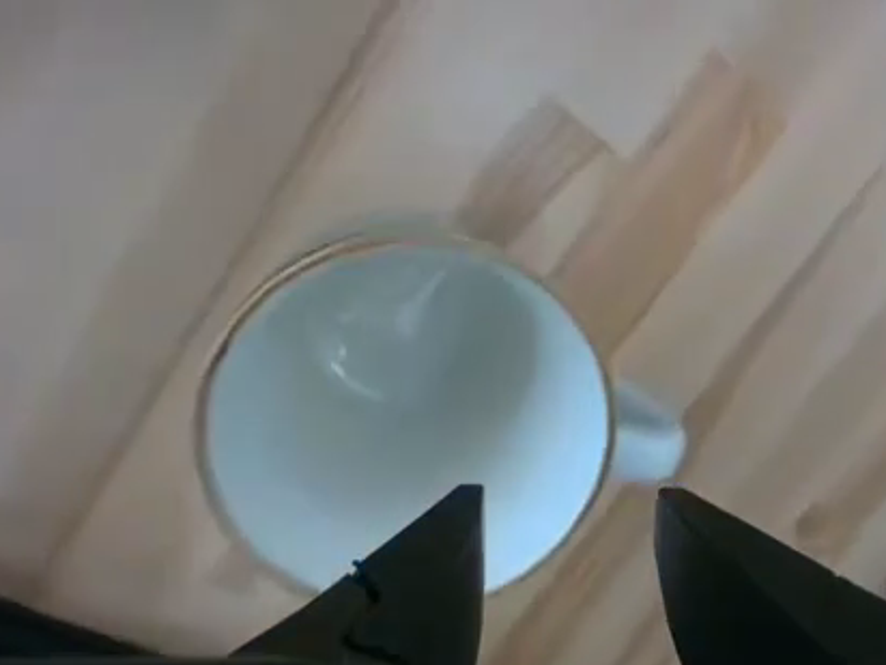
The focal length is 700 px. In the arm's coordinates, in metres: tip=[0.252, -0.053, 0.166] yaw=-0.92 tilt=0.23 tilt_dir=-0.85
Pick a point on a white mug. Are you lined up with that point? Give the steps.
White mug: at (392, 409)
Spot straight below the gripper: (450, 326)
Offset right in the image ~ -0.021 m
Offset up in the image ~ -0.027 m
Image right, in the arm's axes = (cos(yaw), sin(yaw)) = (cos(-0.92), sin(-0.92)) = (0.606, -0.796)
Image up, in the arm's axes = (-sin(yaw), cos(yaw)) = (0.796, 0.606)
Move = offset right * image right + offset up * image up = -0.021 * (0.606, -0.796) + (-0.027) * (0.796, 0.606) = (-0.034, 0.000) m
New position = tip + move = (0.252, -0.053) + (-0.034, 0.000) = (0.218, -0.053) m
Distance to move = sqrt((-0.034)**2 + 0.000**2) = 0.034 m
Lined up (within 0.02 m)? 0.034 >= 0.02, so no
